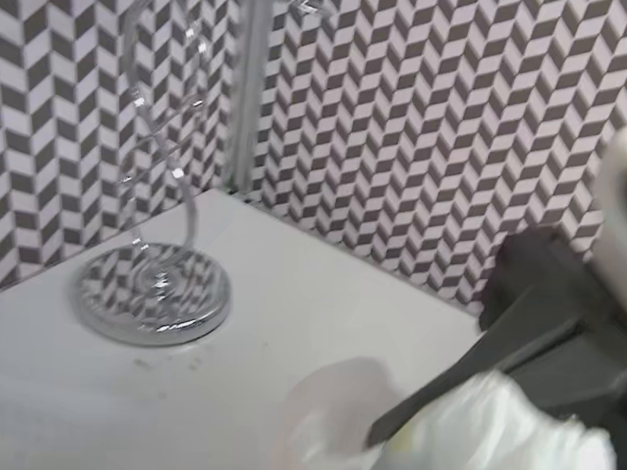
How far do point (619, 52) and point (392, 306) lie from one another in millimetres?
391

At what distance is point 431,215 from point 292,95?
25.1 centimetres

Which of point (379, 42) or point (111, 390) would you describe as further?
point (379, 42)

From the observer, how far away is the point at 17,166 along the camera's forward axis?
586mm

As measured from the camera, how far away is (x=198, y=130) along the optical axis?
77.7 cm

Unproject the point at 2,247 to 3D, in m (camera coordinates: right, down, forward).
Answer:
(-0.300, 0.013, 0.610)

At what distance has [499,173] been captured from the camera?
660 millimetres

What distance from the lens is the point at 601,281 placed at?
0.576 ft

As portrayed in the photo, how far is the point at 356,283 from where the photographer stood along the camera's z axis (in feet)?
2.28

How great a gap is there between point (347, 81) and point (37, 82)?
0.34 m

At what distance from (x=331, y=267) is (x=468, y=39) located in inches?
12.66

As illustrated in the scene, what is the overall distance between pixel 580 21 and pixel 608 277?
0.49m

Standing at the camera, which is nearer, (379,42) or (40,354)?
(40,354)

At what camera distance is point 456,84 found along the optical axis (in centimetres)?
64.8

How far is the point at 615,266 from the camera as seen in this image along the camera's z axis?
0.550 feet

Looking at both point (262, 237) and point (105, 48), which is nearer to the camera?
point (105, 48)

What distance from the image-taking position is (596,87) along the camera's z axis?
1.850 feet

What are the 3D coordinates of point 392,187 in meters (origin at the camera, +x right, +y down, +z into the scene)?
(0.119, -0.062, 0.743)

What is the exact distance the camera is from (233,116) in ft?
2.70

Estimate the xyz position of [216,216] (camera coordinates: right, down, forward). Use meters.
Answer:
(-0.118, -0.021, 0.756)

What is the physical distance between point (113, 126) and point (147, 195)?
0.11m
